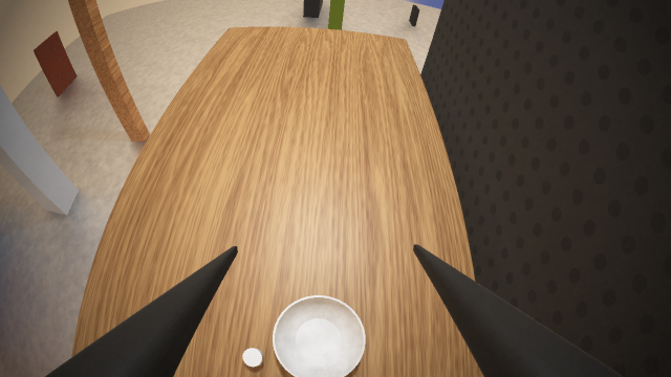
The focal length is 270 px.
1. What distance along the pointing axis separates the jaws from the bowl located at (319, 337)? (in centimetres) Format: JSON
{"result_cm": 19.1}
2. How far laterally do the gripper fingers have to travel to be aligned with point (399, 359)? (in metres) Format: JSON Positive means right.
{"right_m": 0.115}
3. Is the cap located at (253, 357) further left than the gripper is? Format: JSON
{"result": true}
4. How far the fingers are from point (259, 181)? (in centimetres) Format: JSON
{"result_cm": 43.5}
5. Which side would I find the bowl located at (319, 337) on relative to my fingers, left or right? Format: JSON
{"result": "left"}
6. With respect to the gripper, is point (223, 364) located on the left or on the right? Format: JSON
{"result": "left"}
